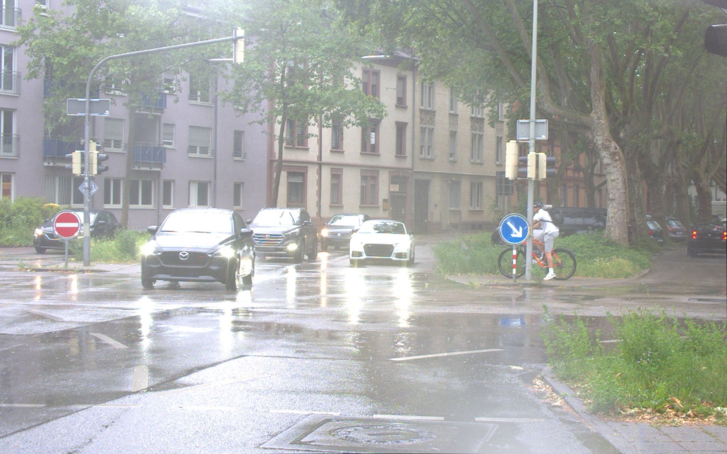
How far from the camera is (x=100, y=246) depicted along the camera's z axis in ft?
107

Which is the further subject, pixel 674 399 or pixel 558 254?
pixel 558 254

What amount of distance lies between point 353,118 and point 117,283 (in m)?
37.9

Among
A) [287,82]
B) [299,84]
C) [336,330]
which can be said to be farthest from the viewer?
[299,84]

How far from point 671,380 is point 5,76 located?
49.7 meters

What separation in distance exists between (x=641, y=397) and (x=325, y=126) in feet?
222

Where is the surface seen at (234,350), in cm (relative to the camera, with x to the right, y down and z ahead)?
(-124, 124, 1272)

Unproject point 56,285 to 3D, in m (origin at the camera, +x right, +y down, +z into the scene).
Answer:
(-7.04, 1.43, 29.95)

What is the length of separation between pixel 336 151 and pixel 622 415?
2714 inches

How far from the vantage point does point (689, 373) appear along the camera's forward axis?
10.3 metres

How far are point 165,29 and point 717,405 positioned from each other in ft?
141

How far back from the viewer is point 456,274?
32155mm

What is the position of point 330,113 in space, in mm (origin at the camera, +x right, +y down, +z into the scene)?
(-1611, -5659, 67603)

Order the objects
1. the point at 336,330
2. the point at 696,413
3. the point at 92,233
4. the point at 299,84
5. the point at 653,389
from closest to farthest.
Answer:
the point at 696,413 < the point at 653,389 < the point at 336,330 < the point at 92,233 < the point at 299,84

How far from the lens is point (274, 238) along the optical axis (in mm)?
38494

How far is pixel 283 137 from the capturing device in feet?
240

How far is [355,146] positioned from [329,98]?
17.3m

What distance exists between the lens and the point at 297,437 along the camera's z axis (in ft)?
27.9

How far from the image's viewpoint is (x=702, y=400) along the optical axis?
955cm

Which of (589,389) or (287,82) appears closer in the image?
(589,389)

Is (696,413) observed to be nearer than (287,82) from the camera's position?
Yes

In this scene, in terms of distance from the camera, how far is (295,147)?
74151 mm

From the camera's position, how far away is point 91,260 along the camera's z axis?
34.8 metres
